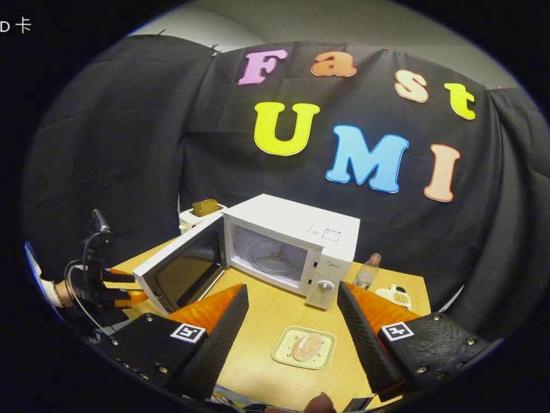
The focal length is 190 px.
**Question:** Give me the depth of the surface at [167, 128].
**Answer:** 91.7 cm

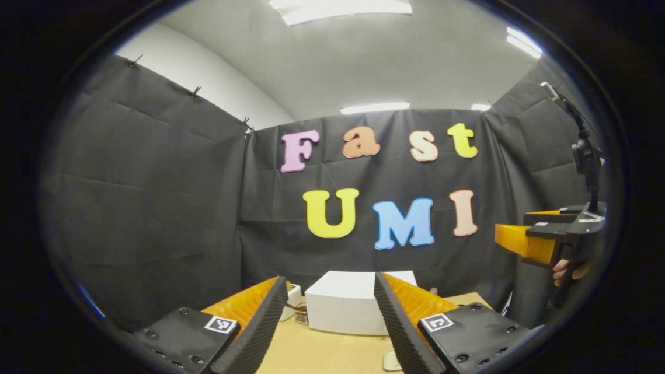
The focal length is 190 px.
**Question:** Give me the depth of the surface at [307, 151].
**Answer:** 135.3 cm

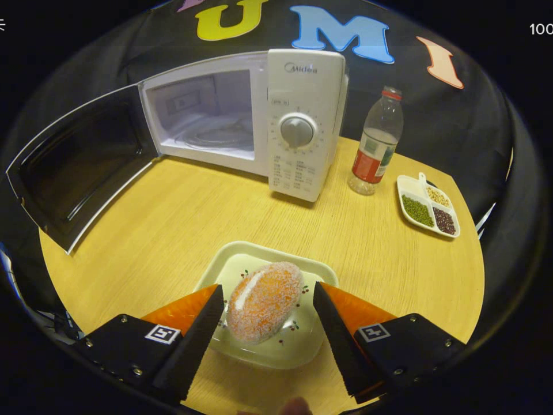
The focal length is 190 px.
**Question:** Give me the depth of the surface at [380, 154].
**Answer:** 24.0 cm

